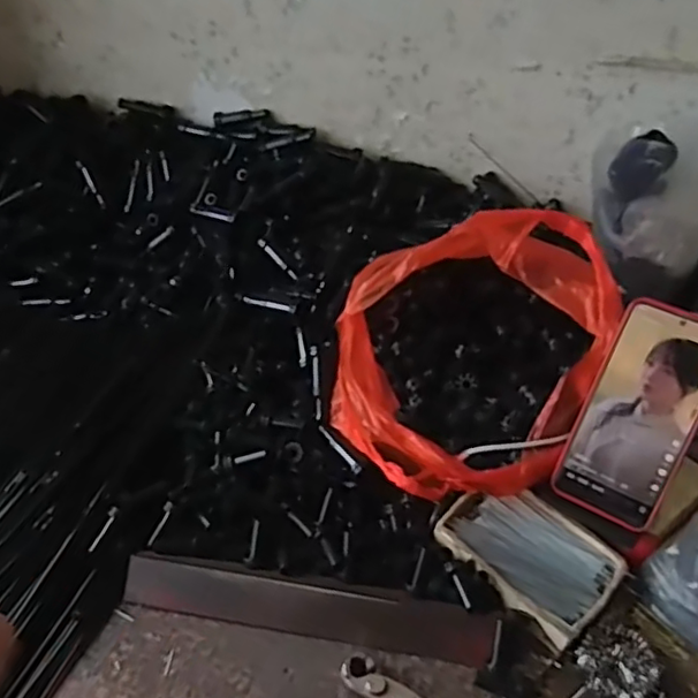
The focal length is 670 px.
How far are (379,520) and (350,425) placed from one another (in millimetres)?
85

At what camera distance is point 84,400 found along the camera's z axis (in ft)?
1.933

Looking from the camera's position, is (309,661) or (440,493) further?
(440,493)

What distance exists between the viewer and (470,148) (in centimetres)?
80.6

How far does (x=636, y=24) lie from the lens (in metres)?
0.682

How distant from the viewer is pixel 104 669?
1.586 feet

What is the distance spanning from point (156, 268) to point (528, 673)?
54.6 cm

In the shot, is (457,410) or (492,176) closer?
(457,410)

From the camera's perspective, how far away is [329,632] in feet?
1.656

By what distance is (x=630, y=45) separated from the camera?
0.695m

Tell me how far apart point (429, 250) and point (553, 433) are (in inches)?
7.33

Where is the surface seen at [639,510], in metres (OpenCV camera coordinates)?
(0.218, 0.121, 0.505)

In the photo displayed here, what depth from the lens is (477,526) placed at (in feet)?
1.797

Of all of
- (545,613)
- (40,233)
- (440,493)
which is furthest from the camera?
(40,233)

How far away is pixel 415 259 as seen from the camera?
23.25 inches

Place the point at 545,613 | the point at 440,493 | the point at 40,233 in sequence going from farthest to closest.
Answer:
the point at 40,233
the point at 440,493
the point at 545,613

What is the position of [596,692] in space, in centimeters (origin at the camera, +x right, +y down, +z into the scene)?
(17.2, 24.0, 47.1)

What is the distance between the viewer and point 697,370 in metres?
0.488

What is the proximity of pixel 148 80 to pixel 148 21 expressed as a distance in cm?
7.2

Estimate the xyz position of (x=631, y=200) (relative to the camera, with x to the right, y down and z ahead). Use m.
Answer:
(0.281, -0.147, 0.670)

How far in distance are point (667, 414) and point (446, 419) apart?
168mm

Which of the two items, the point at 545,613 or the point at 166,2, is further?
the point at 166,2

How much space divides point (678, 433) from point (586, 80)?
42.3 cm
